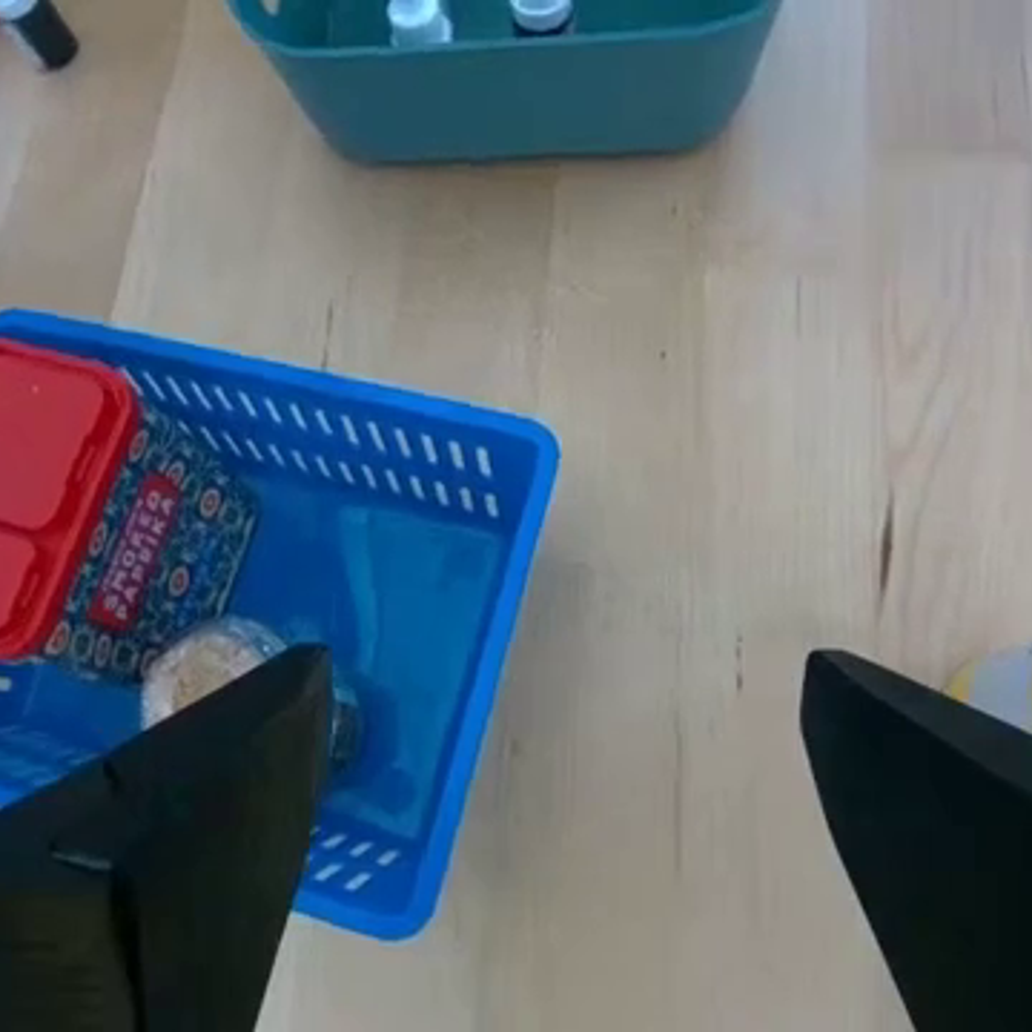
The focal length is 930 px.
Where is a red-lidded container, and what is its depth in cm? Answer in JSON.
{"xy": [32, 554], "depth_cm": 18.6}
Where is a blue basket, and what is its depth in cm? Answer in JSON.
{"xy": [397, 474], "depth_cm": 24.5}
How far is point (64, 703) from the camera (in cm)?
26.2
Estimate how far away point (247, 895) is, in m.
0.080
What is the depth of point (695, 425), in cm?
26.3
